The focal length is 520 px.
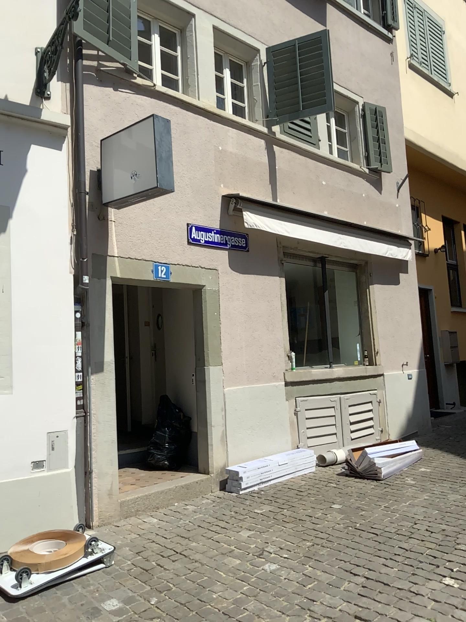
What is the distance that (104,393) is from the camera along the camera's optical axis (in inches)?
173

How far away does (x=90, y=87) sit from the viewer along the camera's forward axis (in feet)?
15.6

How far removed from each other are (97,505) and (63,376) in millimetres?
1108

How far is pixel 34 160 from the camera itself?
4.22m

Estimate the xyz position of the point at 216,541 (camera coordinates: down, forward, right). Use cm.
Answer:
(172, 382, -13)

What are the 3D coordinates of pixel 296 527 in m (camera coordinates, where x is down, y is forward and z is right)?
(1.70, 4.04, 0.49)

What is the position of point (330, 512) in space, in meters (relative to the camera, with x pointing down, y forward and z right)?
(1.70, 4.32, 0.80)

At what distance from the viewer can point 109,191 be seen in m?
4.23

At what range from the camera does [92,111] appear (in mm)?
4711

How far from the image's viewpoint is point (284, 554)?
3.57 metres

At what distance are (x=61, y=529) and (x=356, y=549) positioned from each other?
2237mm

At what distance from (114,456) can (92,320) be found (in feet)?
3.87

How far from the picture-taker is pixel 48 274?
4.19 meters

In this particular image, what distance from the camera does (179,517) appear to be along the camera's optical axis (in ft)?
14.4

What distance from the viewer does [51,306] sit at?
418cm

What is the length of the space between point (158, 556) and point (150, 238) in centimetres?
279

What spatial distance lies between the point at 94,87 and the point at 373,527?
4.47 m

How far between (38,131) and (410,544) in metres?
4.23
